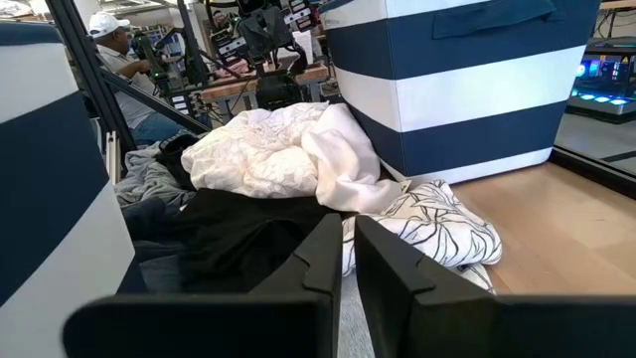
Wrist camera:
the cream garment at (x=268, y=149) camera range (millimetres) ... 530
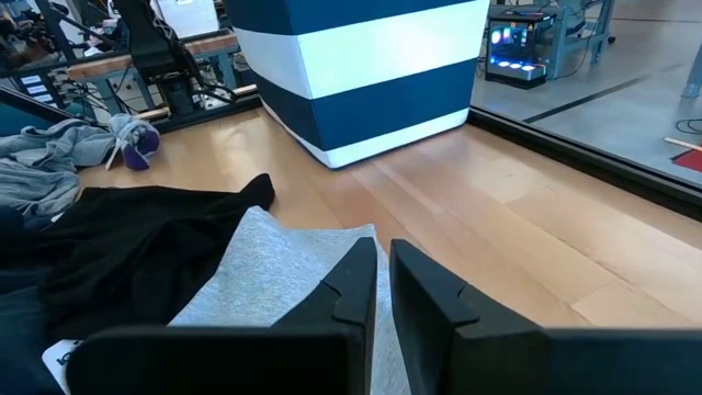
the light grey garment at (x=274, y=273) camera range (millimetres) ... 250
